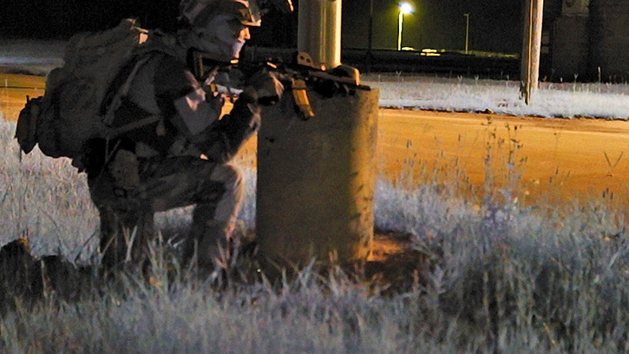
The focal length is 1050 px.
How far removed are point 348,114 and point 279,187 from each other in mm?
483

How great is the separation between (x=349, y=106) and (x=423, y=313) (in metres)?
1.09

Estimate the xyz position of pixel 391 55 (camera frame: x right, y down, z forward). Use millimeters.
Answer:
(3834, -6053, 51812)

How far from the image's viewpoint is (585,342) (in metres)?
3.97

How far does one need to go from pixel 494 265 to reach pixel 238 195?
4.14 ft

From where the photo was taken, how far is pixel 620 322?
4.33 m

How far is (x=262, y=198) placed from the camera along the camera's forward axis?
511 cm

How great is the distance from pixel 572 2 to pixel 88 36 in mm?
28661

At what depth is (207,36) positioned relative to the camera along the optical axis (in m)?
4.62

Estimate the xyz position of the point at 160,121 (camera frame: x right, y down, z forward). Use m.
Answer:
(-0.66, -0.24, 4.50)

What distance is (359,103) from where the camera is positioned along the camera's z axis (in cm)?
504

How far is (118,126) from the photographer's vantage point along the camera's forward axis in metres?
4.48

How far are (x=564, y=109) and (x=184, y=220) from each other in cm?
1152

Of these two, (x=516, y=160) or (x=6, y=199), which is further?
(x=516, y=160)

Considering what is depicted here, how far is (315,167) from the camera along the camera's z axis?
4.99 m

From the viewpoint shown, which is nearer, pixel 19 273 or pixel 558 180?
pixel 19 273

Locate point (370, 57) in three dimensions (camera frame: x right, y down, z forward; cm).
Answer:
(186, -393, 3437)

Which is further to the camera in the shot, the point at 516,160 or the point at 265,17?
the point at 516,160

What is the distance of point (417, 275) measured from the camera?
512 cm

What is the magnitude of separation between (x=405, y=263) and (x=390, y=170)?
4.30 meters

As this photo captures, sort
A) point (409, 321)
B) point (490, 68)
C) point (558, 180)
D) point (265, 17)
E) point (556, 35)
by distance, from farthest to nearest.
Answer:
point (490, 68) → point (556, 35) → point (558, 180) → point (265, 17) → point (409, 321)

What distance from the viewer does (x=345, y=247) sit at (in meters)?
5.14

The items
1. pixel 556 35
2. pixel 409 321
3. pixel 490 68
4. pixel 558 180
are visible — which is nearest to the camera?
pixel 409 321
